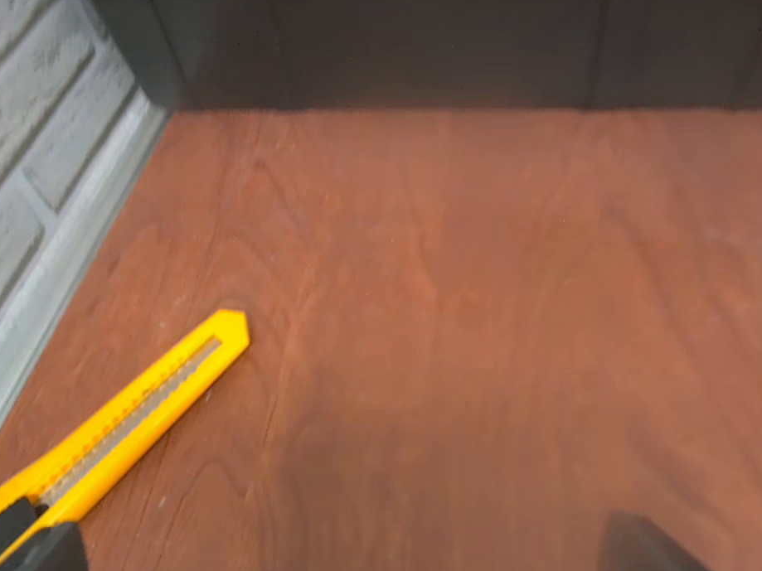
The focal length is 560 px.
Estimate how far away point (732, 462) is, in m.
0.21
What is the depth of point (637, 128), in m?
0.31
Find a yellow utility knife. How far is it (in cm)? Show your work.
Position in the image: (52, 493)
Endpoints: (51, 449), (95, 503)
Apparent size = sqrt((95 - 51)^2 + (503 - 449)^2) = 70 px
Real size: about 3.0 cm
Depth = focal length * real size / apparent size = 560 * 3.0 / 70 = 24.0 cm
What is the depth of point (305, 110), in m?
0.38
